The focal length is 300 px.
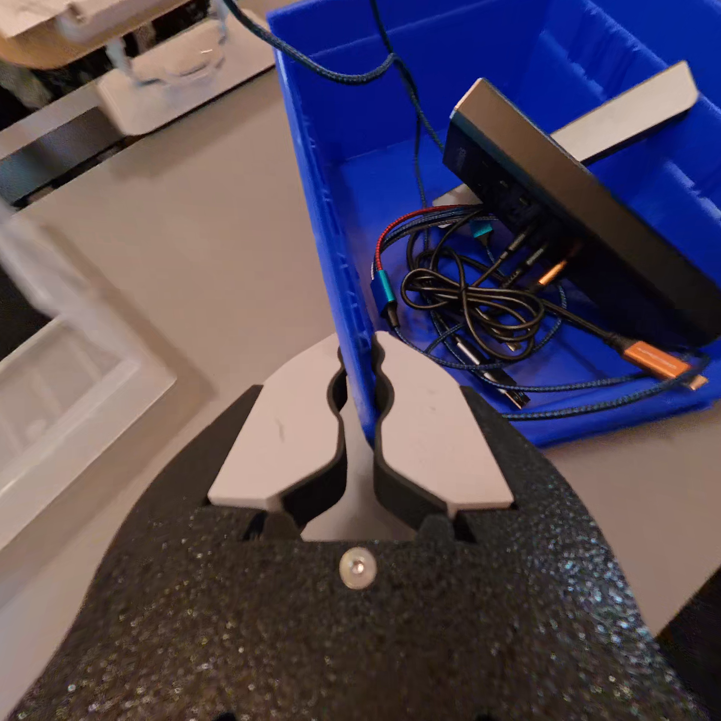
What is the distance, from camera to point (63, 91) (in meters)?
1.40

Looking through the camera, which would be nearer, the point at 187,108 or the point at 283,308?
the point at 283,308

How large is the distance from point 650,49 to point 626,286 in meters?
0.14

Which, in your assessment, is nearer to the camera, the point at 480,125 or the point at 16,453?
the point at 480,125

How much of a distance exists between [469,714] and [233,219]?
0.33 metres

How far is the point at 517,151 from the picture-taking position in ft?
0.48

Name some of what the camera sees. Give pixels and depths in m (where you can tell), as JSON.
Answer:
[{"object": "silver hub", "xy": [624, 113], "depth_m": 0.163}, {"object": "orange plug", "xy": [655, 362], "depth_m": 0.135}, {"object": "blue bin", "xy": [390, 117], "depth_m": 0.255}, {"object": "clear plastic tray", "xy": [58, 390]}, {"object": "teal plug", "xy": [384, 288], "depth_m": 0.181}, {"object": "dark grey hub", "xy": [566, 218], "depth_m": 0.147}]

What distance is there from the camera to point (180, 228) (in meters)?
0.28

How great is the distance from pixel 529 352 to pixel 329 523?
0.495 ft

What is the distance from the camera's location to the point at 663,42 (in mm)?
164

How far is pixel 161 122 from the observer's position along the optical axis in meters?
0.34

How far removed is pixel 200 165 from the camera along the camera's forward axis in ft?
1.03

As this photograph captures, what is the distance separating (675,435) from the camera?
6.69 inches

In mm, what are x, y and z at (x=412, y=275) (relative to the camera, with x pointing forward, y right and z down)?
(187, 32, -53)

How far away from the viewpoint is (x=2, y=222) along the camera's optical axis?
294mm

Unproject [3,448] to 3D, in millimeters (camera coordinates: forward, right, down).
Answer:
(221, -260, 65)

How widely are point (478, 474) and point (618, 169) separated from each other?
0.812 ft

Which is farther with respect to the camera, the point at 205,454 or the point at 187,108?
the point at 187,108
